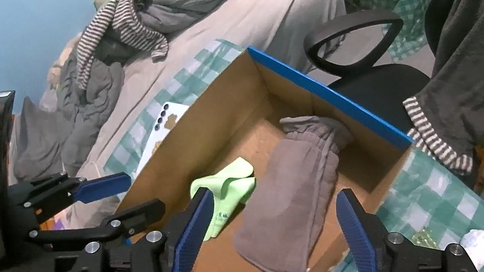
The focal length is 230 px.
A gripper closing on the grey fleece mitten at pixel (284, 213) needs an opening of about 0.09 metres.
Measured from the camera, the grey fleece mitten at pixel (284, 213) is 0.25 metres away.
